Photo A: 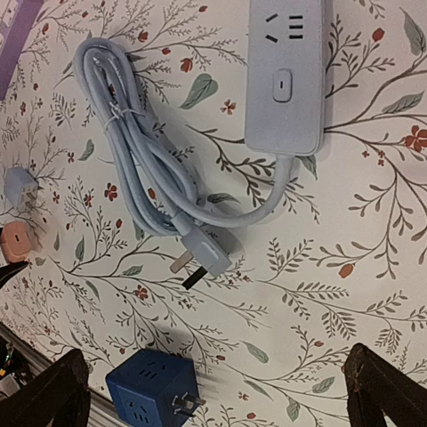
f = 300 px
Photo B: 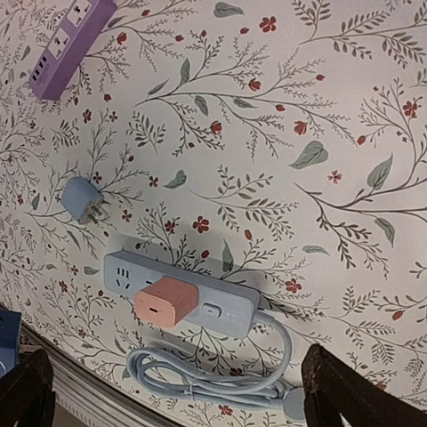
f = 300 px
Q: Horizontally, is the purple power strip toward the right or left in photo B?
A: left
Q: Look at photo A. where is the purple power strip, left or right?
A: left
